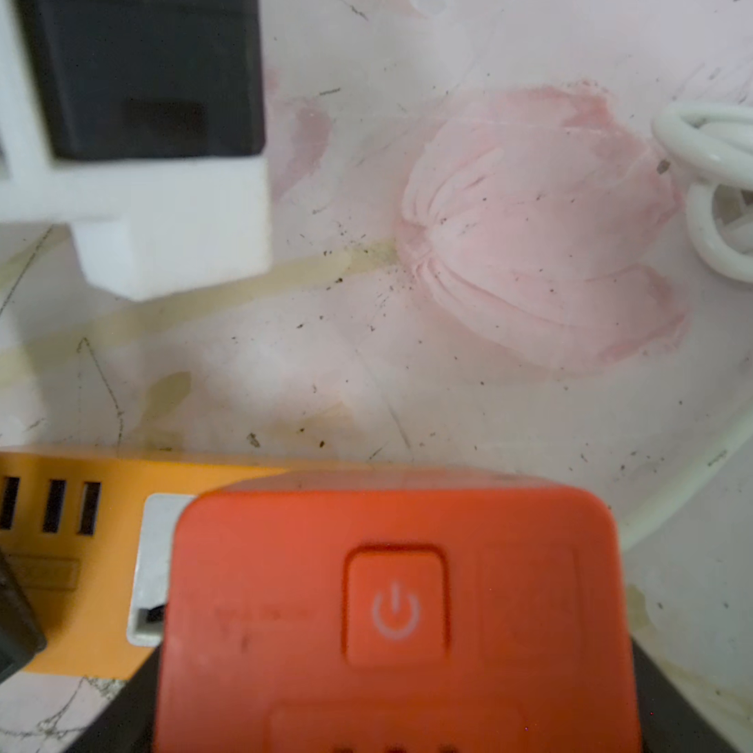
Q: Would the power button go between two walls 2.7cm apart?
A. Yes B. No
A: A
